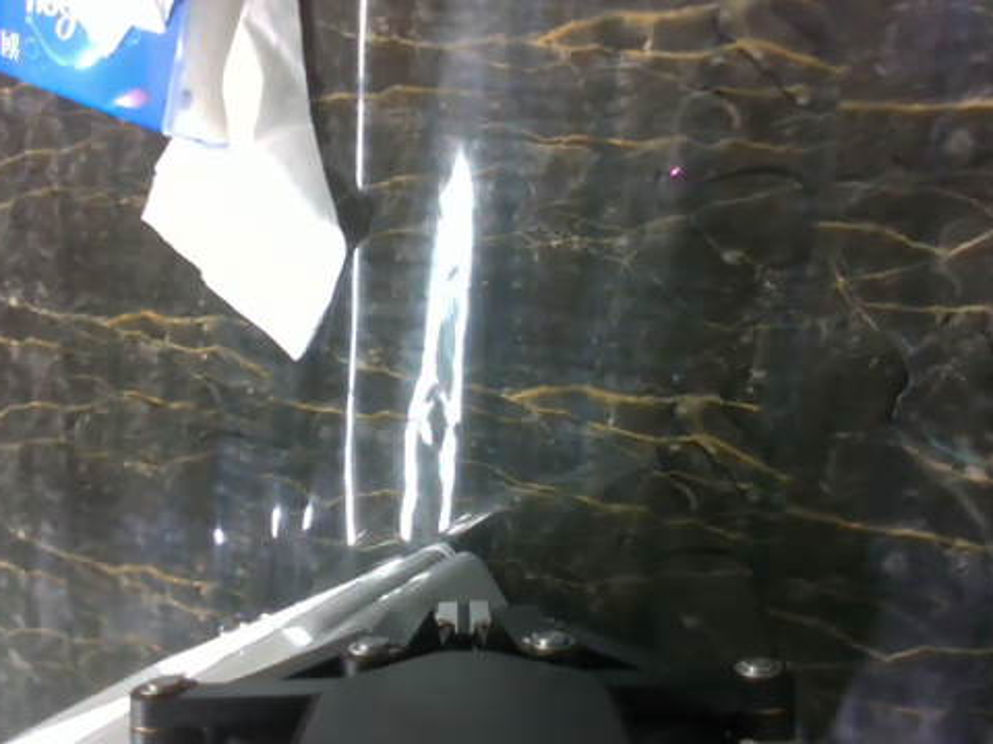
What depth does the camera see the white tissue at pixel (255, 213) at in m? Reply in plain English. The camera depth at the white tissue at pixel (255, 213) is 0.438 metres.
